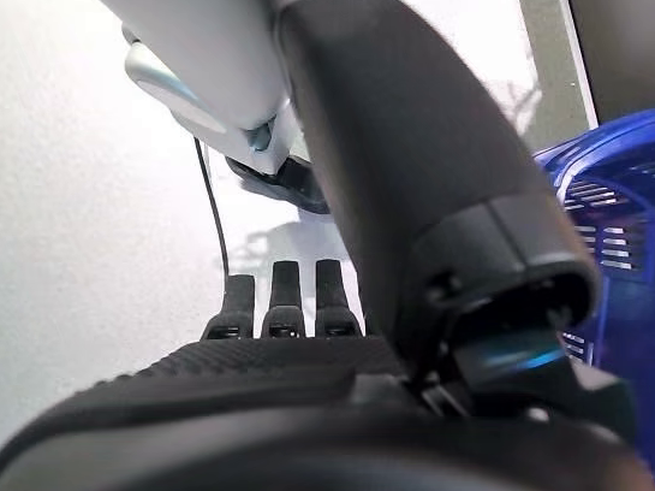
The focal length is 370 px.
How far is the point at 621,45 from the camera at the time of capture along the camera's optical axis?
0.52 metres

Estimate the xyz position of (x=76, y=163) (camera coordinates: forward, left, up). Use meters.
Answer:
(0.571, 0.399, 0.131)

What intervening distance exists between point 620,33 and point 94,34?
2.553 feet

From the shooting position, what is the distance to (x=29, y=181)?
570 mm

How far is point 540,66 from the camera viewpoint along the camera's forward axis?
1.932 ft

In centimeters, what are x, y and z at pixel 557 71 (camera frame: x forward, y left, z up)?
(59.1, -36.9, 28.0)

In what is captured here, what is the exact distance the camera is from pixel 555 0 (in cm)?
58.1

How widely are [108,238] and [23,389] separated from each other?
0.938 feet

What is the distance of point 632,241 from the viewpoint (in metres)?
0.47

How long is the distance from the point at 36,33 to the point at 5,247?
13.39 inches

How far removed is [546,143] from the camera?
0.60 meters

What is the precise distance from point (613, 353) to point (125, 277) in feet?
2.33

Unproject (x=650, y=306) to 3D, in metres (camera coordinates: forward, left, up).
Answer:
(0.450, -0.389, -0.073)

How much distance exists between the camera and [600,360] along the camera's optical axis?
19.71 inches

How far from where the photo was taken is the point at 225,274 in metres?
0.59

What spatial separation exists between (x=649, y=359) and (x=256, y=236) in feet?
1.78

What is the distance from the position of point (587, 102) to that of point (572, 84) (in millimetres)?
38

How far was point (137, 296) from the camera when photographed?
591 mm
